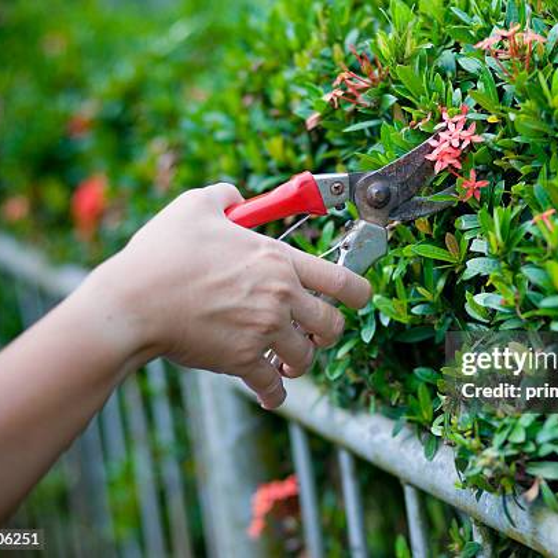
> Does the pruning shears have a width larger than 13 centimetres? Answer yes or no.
No.
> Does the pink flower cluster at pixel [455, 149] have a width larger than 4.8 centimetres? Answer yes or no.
No.
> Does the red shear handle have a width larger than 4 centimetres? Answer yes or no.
No.
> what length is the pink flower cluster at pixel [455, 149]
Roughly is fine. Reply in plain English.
It's 5 centimetres long.
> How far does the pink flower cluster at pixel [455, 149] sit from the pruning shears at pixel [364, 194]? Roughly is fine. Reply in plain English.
The distance is about 6 centimetres.
